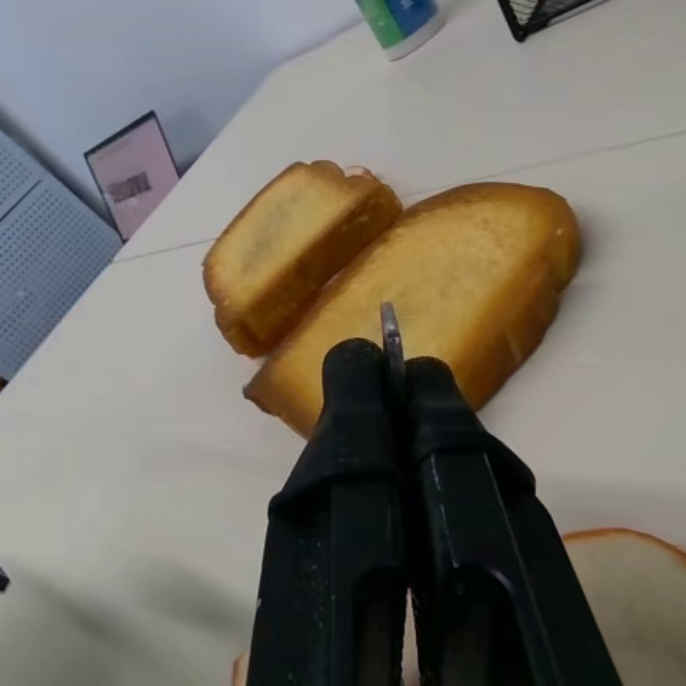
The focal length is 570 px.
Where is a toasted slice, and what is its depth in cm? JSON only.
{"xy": [315, 215], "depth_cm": 30.4}
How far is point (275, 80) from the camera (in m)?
0.75
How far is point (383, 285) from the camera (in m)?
0.24
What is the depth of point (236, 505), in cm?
23.9
